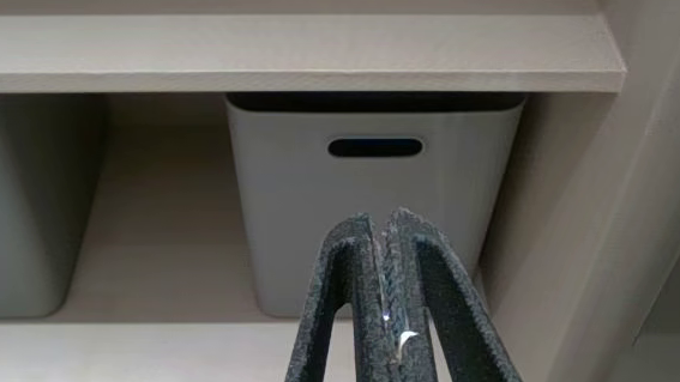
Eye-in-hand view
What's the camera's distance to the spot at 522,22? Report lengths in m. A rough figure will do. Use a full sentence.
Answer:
Seen from the camera, the spot at 522,22 lies at a depth of 0.54 m.
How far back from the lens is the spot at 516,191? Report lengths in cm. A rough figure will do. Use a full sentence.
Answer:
Looking through the camera, the spot at 516,191 is about 73 cm away.
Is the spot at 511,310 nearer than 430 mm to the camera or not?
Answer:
Nope
